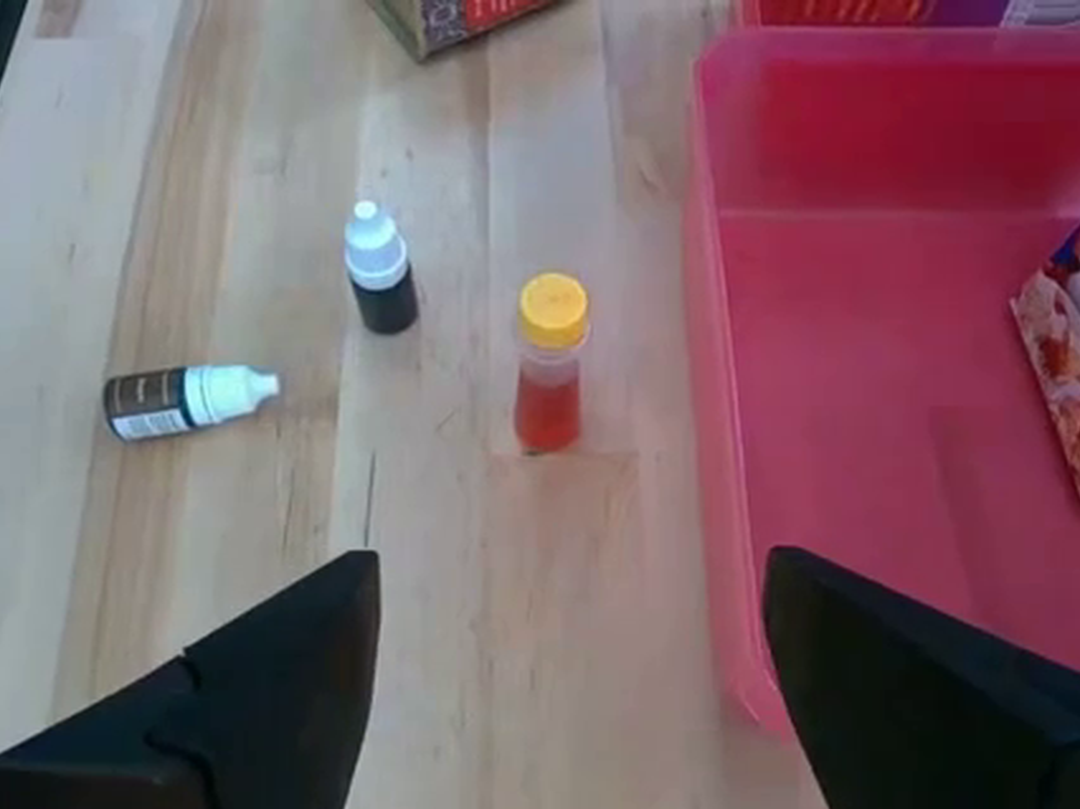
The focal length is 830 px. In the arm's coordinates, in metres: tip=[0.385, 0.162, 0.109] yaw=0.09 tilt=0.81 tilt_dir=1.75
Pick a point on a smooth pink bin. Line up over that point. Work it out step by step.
Smooth pink bin: at (924, 434)
Spot straight below the gripper: (594, 717)
Error right in the picture ≈ 0.101 m
Error up in the picture ≈ 0.081 m
Picture right, in the arm's axes = (cos(yaw), sin(yaw)) = (cos(0.09), sin(0.09)) = (0.996, 0.090)
Picture up, in the arm's axes = (-sin(yaw), cos(yaw)) = (-0.090, 0.996)
Move = error right × picture right + error up × picture up = 0.101 × (0.996, 0.090) + 0.081 × (-0.090, 0.996) = (0.093, 0.090) m
New position = tip + move = (0.385, 0.162) + (0.093, 0.090) = (0.478, 0.252) m
Length of the move = √(0.093² + 0.090²) = 0.129 m
Lined up to begin with (within 0.02 m)? 0.129 ≥ 0.02, so no
